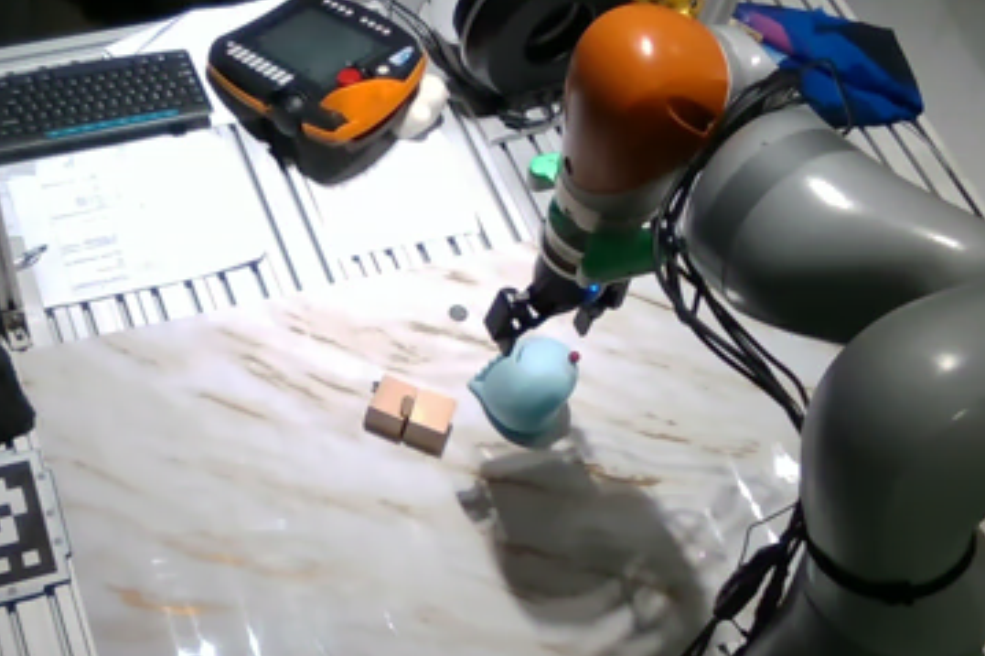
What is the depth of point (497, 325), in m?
1.26
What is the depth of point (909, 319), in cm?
73.4
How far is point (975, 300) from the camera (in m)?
0.74
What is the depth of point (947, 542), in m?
0.75
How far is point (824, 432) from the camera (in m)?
0.74
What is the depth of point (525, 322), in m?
1.27
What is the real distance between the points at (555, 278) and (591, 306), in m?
0.09
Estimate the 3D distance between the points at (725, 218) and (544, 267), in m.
0.35
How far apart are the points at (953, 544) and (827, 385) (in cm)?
12.6
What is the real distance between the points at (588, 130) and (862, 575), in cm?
42.7
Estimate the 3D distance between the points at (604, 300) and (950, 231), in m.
0.53
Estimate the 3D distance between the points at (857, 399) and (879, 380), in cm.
1.6
